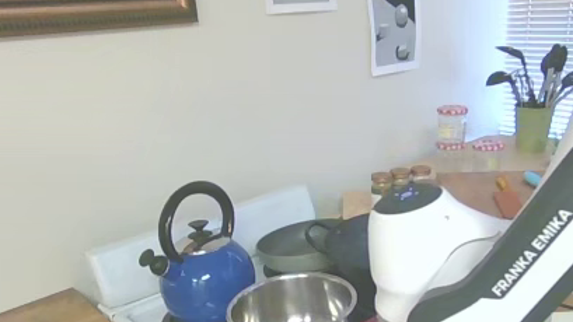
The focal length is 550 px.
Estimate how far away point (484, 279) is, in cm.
40.6
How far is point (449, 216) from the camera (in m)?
0.507
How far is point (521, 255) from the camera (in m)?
0.385
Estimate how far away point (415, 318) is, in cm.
45.8
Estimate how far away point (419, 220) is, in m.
0.505
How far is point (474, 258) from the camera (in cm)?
47.5
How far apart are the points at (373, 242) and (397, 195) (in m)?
0.052
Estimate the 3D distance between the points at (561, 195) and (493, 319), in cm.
10.7
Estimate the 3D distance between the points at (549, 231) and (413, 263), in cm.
16.7
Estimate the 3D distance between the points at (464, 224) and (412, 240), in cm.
4.9
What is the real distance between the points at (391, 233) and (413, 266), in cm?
3.9
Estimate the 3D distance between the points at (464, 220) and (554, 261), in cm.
13.6
